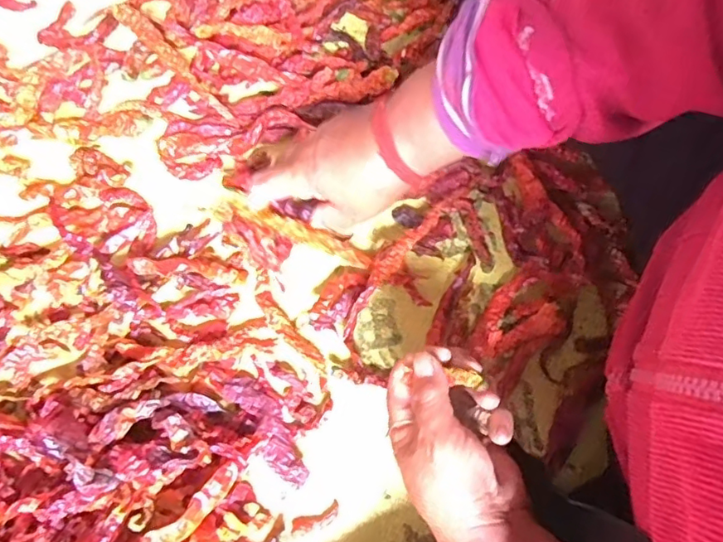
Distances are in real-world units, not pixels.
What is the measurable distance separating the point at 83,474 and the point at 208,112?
0.268 metres

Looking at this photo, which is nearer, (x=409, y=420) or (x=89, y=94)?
(x=409, y=420)

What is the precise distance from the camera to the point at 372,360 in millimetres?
411

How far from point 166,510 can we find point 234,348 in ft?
0.361

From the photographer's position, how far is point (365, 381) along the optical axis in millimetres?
397

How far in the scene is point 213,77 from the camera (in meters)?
0.416

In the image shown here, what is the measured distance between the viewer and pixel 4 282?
36.4cm

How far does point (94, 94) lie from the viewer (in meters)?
0.413

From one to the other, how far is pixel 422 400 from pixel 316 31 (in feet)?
0.976

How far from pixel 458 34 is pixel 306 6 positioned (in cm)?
20.7

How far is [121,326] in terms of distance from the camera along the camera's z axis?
379 millimetres

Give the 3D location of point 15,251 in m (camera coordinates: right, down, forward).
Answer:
(-0.246, -0.014, 0.389)

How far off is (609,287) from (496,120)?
0.217m

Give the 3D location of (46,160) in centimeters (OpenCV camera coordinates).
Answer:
(-23.4, -8.2, 40.6)

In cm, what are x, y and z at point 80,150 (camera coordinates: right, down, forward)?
(-20.5, -8.8, 39.8)

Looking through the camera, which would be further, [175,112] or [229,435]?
[175,112]

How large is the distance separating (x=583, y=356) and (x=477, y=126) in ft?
0.750

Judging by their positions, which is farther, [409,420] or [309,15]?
[309,15]

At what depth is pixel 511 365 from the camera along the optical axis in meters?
0.414

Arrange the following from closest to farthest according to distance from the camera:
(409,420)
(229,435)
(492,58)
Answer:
1. (492,58)
2. (409,420)
3. (229,435)

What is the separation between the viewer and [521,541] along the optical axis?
28.2cm

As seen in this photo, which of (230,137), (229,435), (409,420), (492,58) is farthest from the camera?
(230,137)

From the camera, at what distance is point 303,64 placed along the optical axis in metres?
0.423
